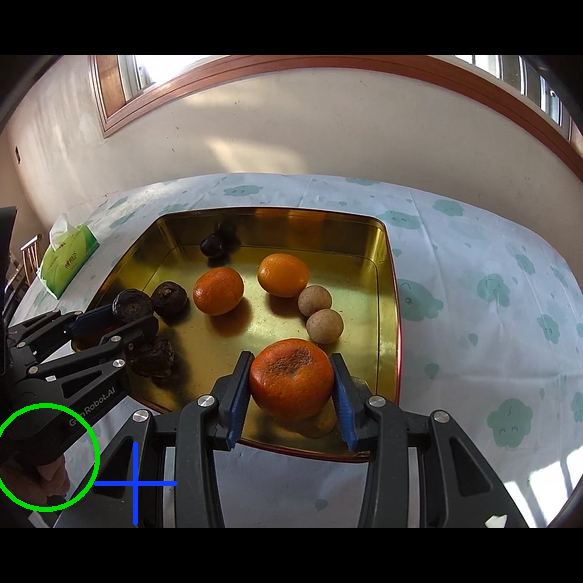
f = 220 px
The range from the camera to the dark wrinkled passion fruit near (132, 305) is 0.146 m.
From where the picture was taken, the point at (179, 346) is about 0.166 m away.
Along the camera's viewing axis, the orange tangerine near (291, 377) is 0.092 m out.
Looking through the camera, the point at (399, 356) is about 0.098 m away.
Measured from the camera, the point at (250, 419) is 0.131 m away.
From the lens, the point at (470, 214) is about 0.266 m away.
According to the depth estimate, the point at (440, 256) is 0.208 m from the camera.
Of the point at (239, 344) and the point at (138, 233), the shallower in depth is the point at (239, 344).
